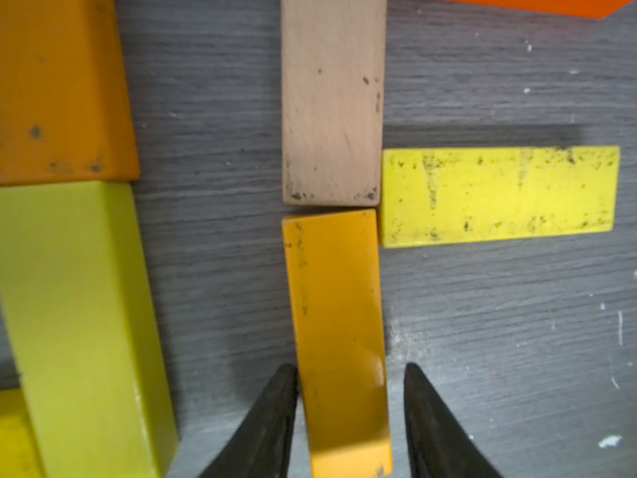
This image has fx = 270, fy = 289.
<question>How much is the distance from the surface at (135, 402) to the surface at (54, 371)?</question>
<answer>Approx. 2 centimetres</answer>
<question>From this vantage point, how far off is the surface at (458, 296)?</question>
<answer>Approx. 10 centimetres</answer>
<question>Are the camera and the surface at (135, 402) less than 5 centimetres apart? True or false?</question>
<answer>False</answer>
<question>In this picture, how far from the camera is the surface at (143, 296)?</question>
<answer>Approx. 9 centimetres</answer>
